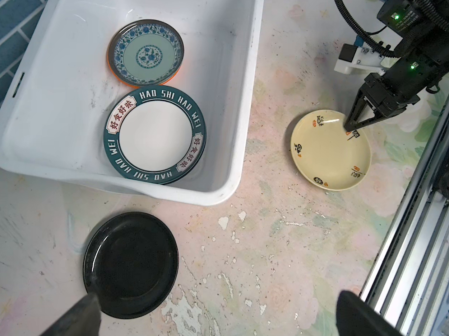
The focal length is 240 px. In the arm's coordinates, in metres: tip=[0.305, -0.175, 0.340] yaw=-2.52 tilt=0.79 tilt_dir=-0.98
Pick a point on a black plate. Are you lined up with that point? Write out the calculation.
Black plate: at (131, 264)
Going straight down, the gripper lands at: (208, 263)
Gap right in the image ≈ -0.125 m
Gap up in the image ≈ 0.000 m
Image right, in the arm's axes = (cos(yaw), sin(yaw)) = (cos(-2.52), sin(-2.52)) = (-0.813, -0.582)
Image up, in the arm's axes = (-sin(yaw), cos(yaw)) = (0.582, -0.813)
Move = gap right · image right + gap up · image up = -0.125 · (-0.813, -0.582) + 0.000 · (0.582, -0.813) = (0.102, 0.073) m
Goal = tip + move = (0.305, -0.175) + (0.102, 0.073) = (0.407, -0.102) m
Length of the move = √(0.102² + 0.073²) = 0.125 m
Lined up (within 0.02 m)? 0.125 ≥ 0.02, so no
